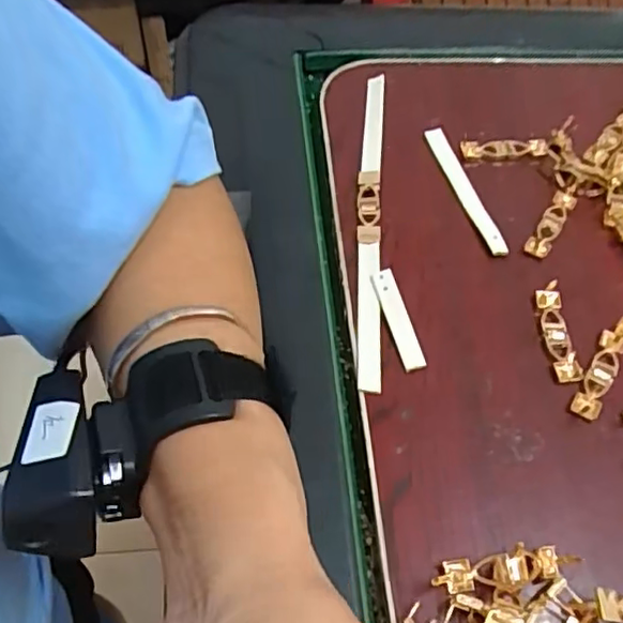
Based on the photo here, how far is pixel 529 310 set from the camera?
31.8 centimetres

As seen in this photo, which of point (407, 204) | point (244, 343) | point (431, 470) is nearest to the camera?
point (244, 343)

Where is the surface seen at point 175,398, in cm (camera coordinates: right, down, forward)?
(-4.6, 3.0, 21.6)

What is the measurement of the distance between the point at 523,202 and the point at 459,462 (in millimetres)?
159

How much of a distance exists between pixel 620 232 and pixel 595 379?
0.10m

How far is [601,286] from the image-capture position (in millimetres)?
330

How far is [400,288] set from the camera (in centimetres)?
31.8

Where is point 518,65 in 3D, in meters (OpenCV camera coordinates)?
(0.132, -0.154, 0.438)

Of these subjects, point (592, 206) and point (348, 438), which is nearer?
point (348, 438)

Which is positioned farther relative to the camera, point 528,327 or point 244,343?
point 528,327

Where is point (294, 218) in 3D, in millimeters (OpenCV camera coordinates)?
(-9, -47, 354)

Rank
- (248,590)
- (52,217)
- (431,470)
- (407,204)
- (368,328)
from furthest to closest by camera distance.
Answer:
(407,204), (368,328), (431,470), (52,217), (248,590)

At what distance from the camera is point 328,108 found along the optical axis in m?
0.41

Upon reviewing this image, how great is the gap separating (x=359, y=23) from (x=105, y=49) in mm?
224

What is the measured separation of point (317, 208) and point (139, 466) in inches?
7.18

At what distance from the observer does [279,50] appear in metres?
0.44

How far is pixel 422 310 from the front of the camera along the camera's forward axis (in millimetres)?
314

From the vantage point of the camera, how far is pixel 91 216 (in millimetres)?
230

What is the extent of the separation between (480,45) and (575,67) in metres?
0.06

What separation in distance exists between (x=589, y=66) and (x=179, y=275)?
0.33 metres

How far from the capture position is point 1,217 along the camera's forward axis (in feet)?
0.69

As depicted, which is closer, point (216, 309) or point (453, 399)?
point (216, 309)

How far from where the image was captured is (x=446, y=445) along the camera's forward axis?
0.902ft
